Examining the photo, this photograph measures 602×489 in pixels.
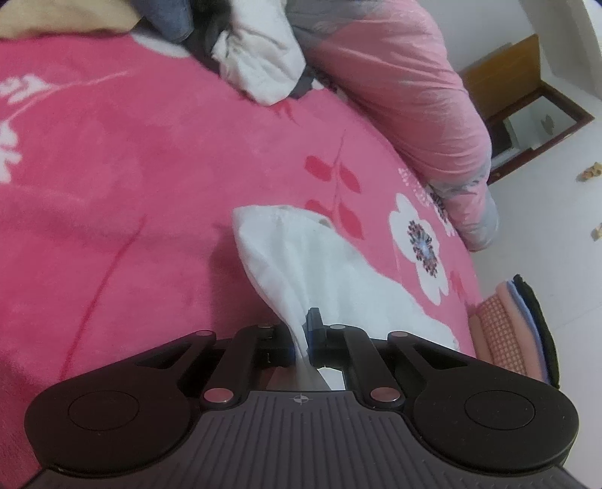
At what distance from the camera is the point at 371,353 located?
0.08 metres

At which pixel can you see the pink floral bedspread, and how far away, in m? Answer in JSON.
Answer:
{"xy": [132, 169], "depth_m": 0.138}

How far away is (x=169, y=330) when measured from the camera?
11.7cm

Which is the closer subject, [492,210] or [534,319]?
[534,319]

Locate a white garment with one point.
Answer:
(320, 263)

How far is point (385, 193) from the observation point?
0.47 meters

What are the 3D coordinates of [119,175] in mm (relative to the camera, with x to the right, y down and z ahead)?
(-102, -41, 129)

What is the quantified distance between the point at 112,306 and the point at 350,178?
1.144 feet

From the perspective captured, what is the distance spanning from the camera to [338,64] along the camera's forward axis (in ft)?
1.56

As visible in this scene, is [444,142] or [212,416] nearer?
[212,416]

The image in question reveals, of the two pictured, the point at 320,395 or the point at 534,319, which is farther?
the point at 534,319

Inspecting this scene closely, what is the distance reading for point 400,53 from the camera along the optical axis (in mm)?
426

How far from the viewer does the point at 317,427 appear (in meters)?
0.05

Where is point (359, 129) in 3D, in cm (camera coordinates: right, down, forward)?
(11.4, -23.7, 52.3)

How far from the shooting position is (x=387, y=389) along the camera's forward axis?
0.211 feet

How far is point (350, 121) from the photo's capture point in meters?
0.51

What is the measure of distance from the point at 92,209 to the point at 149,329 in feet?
0.21

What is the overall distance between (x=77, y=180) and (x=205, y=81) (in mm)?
192

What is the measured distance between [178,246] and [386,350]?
0.371ft
